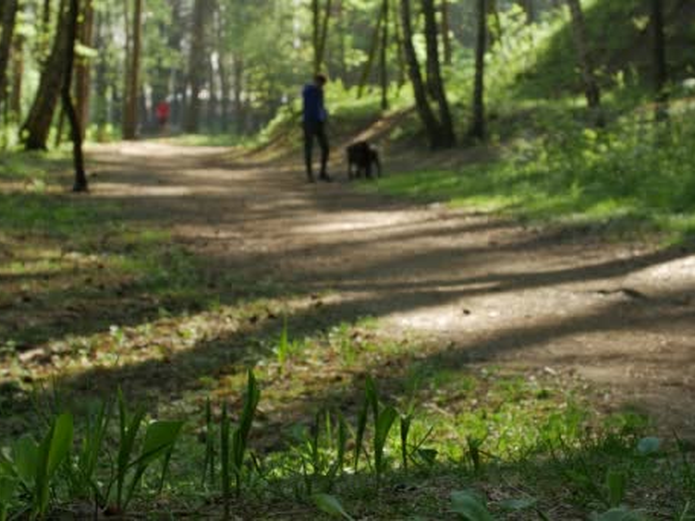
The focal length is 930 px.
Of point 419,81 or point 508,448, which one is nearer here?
point 508,448

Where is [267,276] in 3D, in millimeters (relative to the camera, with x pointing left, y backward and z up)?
(796, -9312, -160)

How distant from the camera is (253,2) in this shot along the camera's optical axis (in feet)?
255

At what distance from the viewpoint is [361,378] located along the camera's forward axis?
5.75 metres

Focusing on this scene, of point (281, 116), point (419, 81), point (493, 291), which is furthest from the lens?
point (281, 116)

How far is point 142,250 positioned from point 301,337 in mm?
4090

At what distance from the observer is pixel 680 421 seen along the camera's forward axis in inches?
177

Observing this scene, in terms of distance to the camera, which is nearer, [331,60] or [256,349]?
[256,349]

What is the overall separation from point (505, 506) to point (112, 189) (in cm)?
1644

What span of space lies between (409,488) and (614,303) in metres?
5.47

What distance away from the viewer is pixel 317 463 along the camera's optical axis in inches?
113

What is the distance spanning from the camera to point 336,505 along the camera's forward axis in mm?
2062

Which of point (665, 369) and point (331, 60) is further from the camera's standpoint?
point (331, 60)

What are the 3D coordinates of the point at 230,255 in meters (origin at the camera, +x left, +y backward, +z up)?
(1.32, -10.60, 0.06)

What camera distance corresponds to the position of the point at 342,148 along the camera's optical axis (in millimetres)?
28459

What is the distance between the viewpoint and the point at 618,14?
28.6 meters

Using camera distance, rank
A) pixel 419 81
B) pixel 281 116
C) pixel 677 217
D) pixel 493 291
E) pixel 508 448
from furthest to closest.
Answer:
pixel 281 116 > pixel 419 81 > pixel 677 217 > pixel 493 291 > pixel 508 448

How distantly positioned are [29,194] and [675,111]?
11.4 m

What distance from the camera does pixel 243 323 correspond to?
7275 mm

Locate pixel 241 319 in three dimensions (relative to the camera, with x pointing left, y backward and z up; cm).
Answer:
(84, -741, -47)

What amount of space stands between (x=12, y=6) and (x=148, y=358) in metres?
14.6

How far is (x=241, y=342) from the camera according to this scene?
6722 mm

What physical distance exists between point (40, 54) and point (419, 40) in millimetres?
16952
